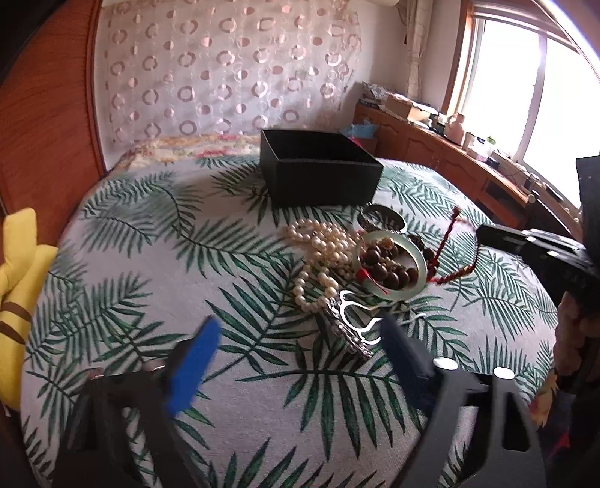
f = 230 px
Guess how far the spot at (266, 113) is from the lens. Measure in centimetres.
177.6 cm.

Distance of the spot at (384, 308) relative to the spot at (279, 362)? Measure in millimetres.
93 mm.

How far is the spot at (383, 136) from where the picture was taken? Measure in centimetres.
168.3 cm.

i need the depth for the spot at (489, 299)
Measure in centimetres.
19.3 cm.

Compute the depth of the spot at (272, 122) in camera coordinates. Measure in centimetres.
185.2 cm.

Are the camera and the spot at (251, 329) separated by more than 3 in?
Yes.

